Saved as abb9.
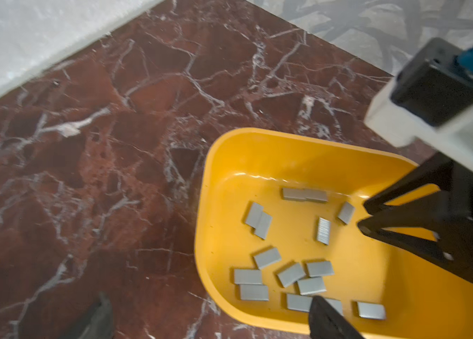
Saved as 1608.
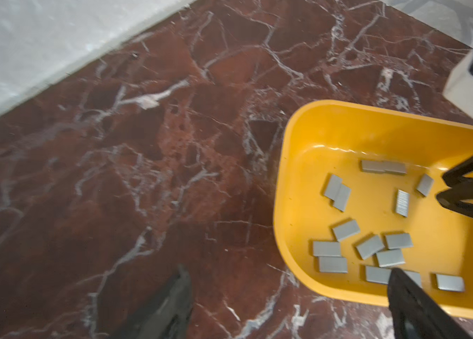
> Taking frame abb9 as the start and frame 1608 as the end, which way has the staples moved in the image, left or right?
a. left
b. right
b.
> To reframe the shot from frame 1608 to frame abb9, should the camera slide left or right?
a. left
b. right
b.
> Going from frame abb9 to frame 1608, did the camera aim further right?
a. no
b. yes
a.
